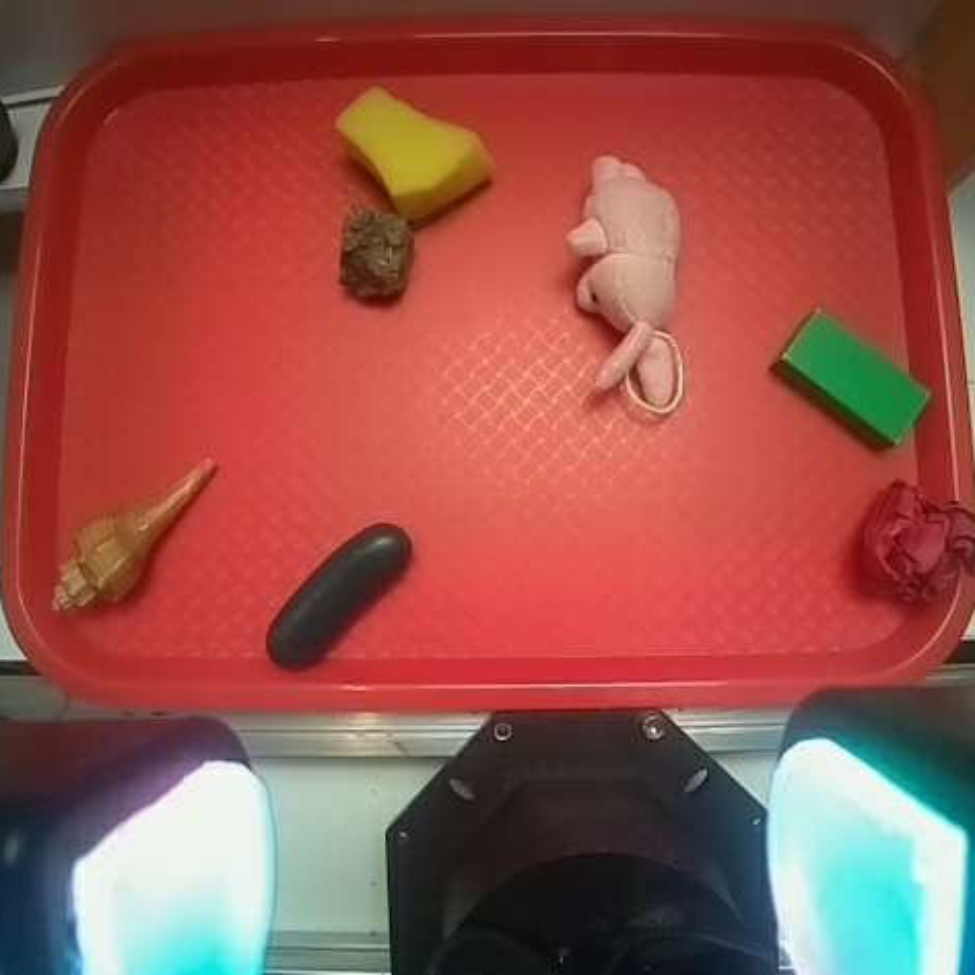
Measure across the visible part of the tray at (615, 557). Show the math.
Real span ~ 43.2 cm
Edges: (13, 364), (961, 364)
Span in pixels = 961 - 13 = 948 px
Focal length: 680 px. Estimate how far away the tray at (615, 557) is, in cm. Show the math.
Depth = focal length * real span / span in pixels = 680 * 43.2 / 948 = 31.0 cm
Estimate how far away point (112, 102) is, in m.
0.32
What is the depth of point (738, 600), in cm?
30.2
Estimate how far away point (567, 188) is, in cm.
32.0
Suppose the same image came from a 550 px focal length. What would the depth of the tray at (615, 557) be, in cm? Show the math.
Depth = focal length * real span / span in pixels = 550 * 43.2 / 948 = 25.1 cm
